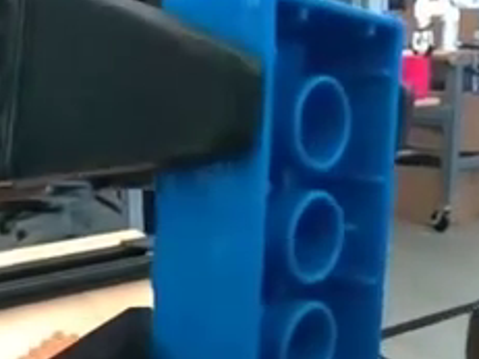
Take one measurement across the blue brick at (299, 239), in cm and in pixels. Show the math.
Physical span: about 3.2 cm
Opposite edges: (154, 231), (385, 244)
Span in the image = sqrt((385 - 154)^2 + (244 - 231)^2) = 231 px
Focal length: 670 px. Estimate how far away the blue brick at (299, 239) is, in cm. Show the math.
Depth = focal length * physical span / span in the image = 670 * 3.2 / 231 = 9.3 cm
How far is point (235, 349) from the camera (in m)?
0.08
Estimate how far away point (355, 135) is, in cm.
9.3
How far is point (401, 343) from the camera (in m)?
2.40
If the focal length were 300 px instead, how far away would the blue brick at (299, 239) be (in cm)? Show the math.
Depth = focal length * physical span / span in the image = 300 * 3.2 / 231 = 4.2 cm
